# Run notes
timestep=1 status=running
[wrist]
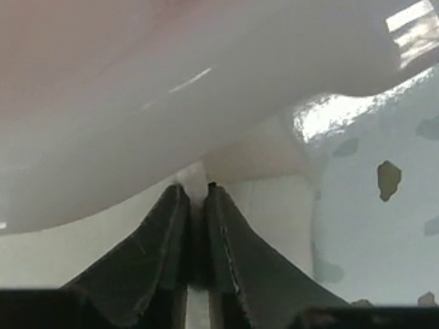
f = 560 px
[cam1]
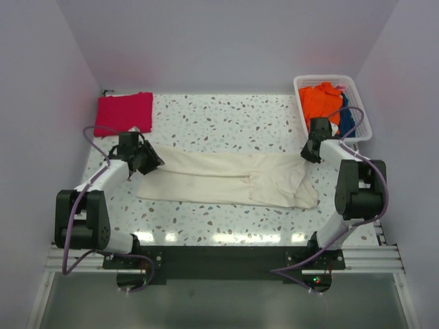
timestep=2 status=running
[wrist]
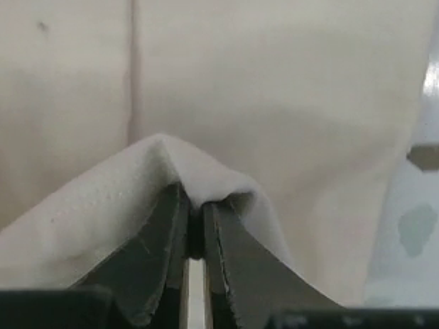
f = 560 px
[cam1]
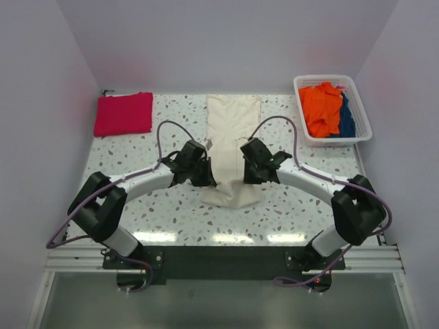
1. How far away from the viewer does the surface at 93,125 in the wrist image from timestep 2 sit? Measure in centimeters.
20.2 cm
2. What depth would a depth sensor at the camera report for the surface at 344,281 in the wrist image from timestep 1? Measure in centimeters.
18.7 cm
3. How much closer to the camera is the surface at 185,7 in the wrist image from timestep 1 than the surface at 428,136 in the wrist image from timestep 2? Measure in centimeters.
12.8 cm
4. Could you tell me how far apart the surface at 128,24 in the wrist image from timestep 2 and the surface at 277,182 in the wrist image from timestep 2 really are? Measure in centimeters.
7.6 cm
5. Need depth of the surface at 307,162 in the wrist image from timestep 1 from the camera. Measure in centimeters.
17.2 cm
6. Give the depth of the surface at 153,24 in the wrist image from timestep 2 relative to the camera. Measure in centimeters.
18.5 cm
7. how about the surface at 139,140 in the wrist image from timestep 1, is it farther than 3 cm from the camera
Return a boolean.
true
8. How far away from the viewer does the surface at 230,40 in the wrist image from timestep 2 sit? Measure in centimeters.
18.4 cm
